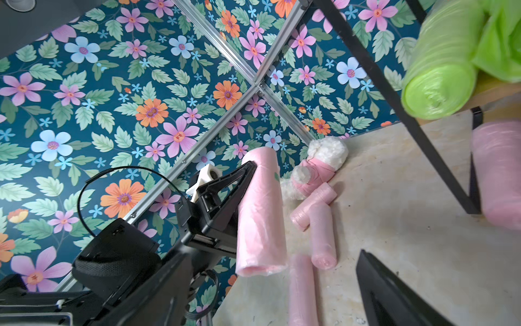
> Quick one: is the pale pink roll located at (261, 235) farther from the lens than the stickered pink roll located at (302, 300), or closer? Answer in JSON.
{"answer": "closer"}
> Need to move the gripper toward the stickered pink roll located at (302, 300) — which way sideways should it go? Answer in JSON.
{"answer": "right"}
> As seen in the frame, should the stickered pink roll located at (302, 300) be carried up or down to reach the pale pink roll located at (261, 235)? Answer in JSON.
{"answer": "up"}
